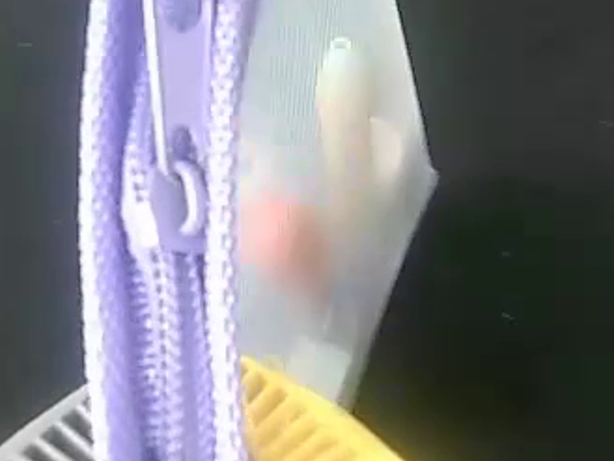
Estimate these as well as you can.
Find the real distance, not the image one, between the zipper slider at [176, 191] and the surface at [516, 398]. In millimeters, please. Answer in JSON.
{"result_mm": 202}
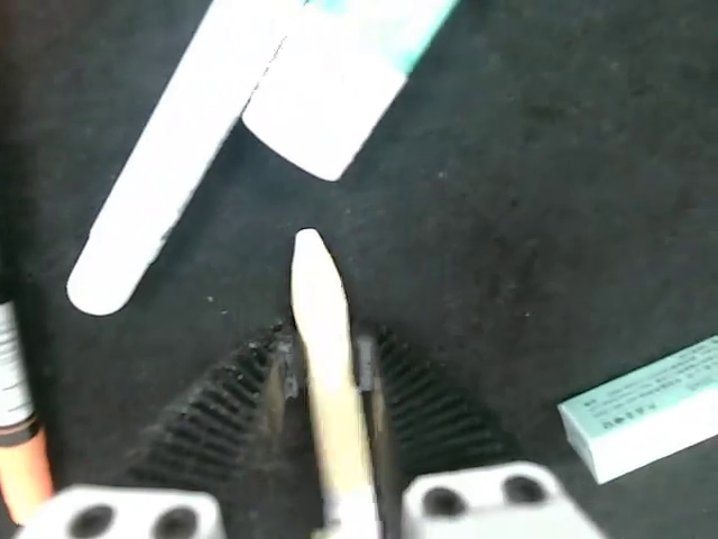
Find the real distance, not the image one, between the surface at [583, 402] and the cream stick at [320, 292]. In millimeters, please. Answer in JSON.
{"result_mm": 84}
